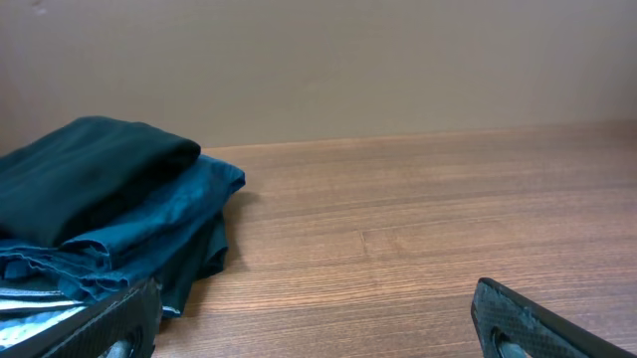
**At what distance from the camera does the point at (270, 118) appear?**
0.595 metres

**What's the range from the camera to the point at (33, 89)?**
0.536 metres

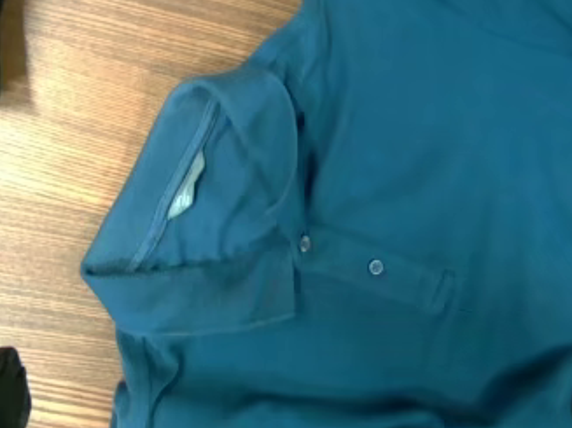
**At what distance from the camera does the point at (55, 416) appear?**
0.400 metres

**What's the range from the camera to the point at (315, 352)?**
0.428 metres

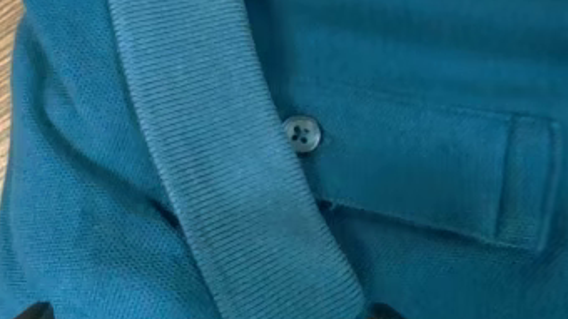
**At what distance from the camera does the point at (323, 129) appear?**
0.161 metres

**What's the range from the camera to the point at (284, 314)?**
0.139 metres

